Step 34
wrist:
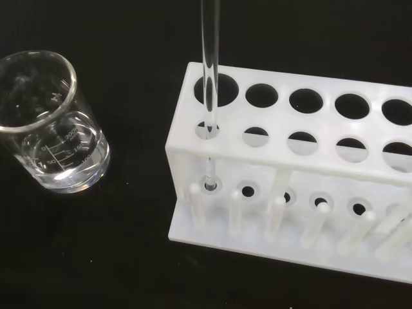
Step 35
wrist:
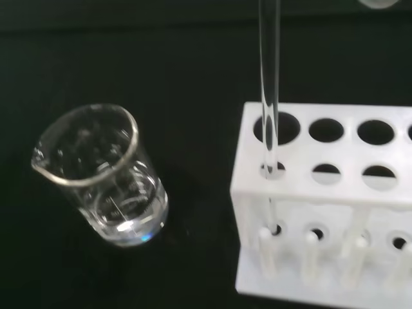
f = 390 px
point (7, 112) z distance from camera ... 0.43m
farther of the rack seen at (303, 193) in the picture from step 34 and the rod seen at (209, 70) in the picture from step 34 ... the rack
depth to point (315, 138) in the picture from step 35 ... 0.25m
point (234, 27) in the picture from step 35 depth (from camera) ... 0.46m
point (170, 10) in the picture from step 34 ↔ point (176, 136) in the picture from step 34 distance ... 0.24m
